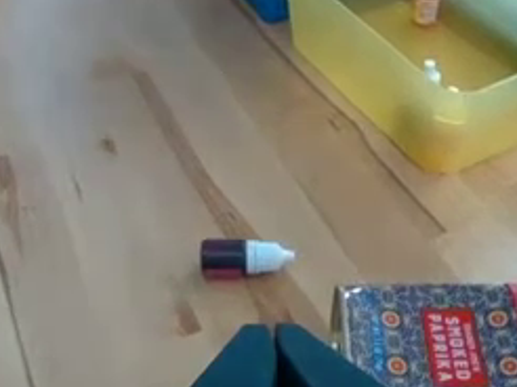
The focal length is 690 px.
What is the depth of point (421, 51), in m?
0.478
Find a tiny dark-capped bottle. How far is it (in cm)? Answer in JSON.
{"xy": [244, 257], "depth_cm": 35.2}
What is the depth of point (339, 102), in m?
0.448
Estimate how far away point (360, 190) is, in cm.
39.8
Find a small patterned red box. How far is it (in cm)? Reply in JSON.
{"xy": [444, 364], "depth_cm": 27.3}
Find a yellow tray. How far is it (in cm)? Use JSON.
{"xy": [455, 26], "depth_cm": 48.9}
